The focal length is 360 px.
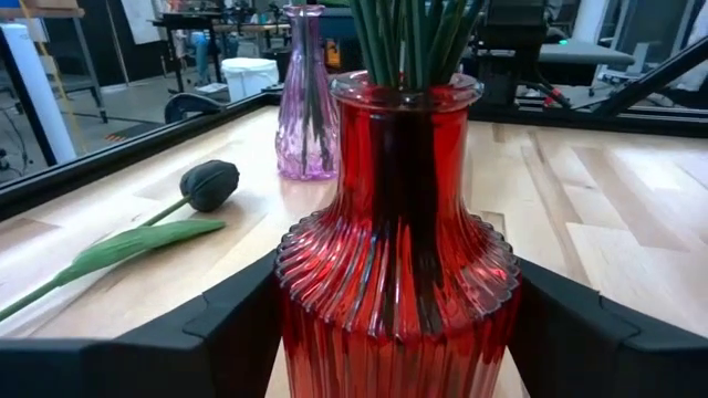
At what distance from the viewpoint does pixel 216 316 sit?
0.065 meters

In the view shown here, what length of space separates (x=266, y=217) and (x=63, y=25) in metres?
4.121

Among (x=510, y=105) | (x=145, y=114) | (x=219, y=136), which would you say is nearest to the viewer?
(x=219, y=136)

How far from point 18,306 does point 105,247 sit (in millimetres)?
46

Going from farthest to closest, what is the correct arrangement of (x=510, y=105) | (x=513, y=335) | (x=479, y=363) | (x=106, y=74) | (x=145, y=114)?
(x=106, y=74)
(x=145, y=114)
(x=510, y=105)
(x=513, y=335)
(x=479, y=363)

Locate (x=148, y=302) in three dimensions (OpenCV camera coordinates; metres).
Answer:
(-0.111, 0.053, 0.190)

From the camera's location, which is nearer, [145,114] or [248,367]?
[248,367]

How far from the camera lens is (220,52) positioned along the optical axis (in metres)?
4.331

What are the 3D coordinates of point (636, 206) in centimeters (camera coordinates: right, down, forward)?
(22.8, 0.3, 29.0)

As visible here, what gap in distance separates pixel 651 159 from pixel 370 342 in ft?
1.496

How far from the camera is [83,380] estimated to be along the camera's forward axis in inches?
1.44

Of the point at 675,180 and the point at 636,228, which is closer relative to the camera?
the point at 636,228

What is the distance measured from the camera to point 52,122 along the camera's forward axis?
7.355 feet

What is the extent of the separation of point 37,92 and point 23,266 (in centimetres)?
268.5

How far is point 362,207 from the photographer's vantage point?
0.241ft

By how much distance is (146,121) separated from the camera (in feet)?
11.198

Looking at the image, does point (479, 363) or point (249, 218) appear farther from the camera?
point (249, 218)

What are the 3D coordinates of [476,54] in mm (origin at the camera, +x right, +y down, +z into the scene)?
(162, -201, 486)

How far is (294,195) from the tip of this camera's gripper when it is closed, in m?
0.207

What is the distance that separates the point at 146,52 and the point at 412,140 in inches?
215.70

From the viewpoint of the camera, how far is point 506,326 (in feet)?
0.246

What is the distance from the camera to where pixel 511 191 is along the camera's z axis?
0.314m

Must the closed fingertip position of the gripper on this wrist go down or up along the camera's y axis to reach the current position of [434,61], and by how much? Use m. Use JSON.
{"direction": "up", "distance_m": 0.044}

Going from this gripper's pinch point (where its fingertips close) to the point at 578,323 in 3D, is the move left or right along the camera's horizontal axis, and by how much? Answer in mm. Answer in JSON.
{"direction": "right", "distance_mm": 32}

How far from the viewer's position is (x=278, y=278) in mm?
80

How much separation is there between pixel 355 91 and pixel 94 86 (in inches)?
173.61

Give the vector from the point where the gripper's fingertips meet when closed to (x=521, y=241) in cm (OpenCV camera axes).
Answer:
(10.3, 0.8, 13.5)
